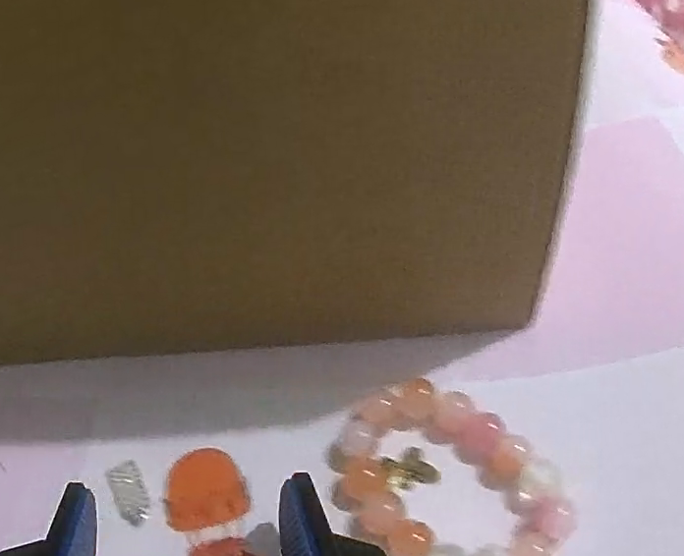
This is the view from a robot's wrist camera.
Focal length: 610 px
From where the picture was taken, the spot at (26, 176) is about 11 centimetres away.
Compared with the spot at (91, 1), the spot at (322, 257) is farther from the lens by 5 centimetres.
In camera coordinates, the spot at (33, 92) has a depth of 10 centimetres.
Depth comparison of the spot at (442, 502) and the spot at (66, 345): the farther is the spot at (66, 345).
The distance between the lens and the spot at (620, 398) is 14 centimetres.
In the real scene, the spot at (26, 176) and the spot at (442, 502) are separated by 12 centimetres, point to point.
